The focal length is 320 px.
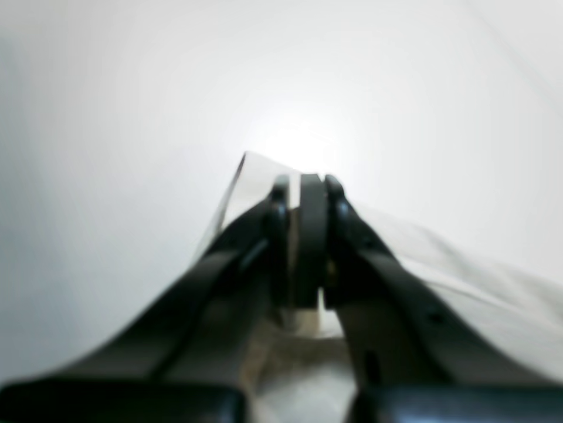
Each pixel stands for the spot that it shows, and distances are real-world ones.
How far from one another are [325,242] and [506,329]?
18.3 centimetres

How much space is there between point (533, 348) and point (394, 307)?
0.206 metres

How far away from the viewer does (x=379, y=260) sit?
79mm

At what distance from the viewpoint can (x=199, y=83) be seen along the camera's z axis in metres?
0.223

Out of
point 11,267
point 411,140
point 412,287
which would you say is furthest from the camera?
point 411,140

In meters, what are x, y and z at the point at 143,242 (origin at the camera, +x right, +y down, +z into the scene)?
(-0.077, 0.017, 0.184)

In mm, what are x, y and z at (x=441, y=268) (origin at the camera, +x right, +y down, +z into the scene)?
(108, 39, 209)

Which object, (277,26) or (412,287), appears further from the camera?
(277,26)

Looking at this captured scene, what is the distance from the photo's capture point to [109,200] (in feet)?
0.617

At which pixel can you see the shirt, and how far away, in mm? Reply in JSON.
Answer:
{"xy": [505, 306], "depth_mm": 208}

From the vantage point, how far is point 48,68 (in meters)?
0.207

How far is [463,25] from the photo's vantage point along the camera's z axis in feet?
0.943

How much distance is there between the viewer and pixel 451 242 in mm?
217

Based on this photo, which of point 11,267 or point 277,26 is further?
point 277,26

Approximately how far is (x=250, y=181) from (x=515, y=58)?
11.12 inches

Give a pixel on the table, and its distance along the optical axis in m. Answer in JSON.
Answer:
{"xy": [95, 146], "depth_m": 0.197}

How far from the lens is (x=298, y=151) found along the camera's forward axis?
21.9cm

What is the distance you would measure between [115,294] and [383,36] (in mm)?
275

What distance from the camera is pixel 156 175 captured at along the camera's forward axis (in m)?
0.197
